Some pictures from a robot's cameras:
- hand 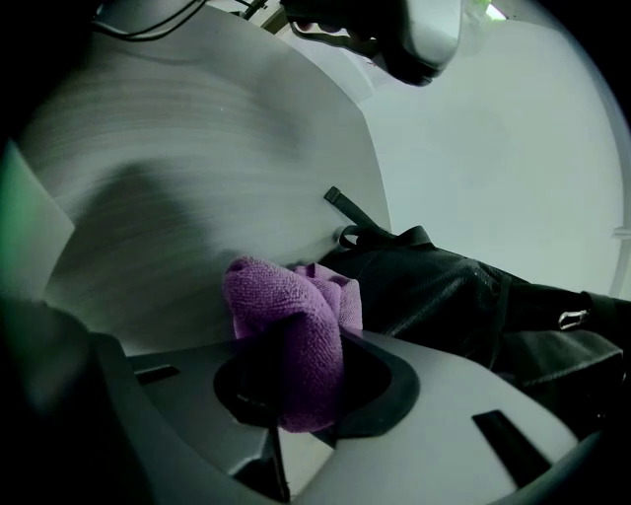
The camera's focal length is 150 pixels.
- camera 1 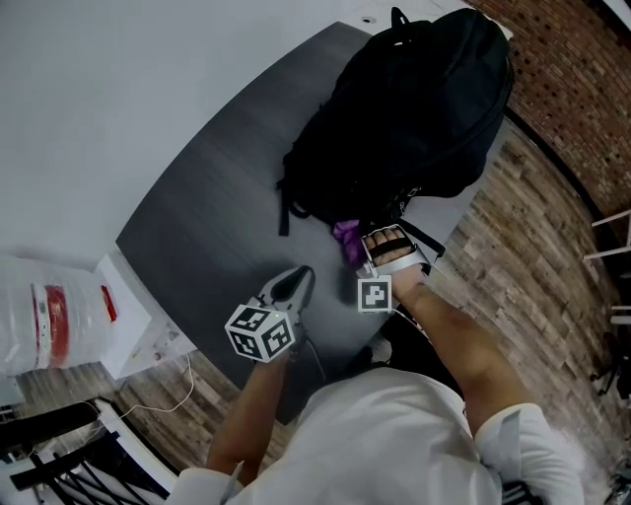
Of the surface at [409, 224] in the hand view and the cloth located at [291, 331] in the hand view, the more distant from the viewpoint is the surface at [409, 224] in the hand view.
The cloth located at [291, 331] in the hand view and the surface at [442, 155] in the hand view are 68.5 centimetres apart.
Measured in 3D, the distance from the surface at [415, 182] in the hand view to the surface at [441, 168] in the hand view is 11.2 centimetres.
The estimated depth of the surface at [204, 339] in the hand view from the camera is 8.7 centimetres.
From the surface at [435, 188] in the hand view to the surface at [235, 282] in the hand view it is 65.4 centimetres.
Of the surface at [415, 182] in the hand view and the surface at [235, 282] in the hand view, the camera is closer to the surface at [235, 282] in the hand view.
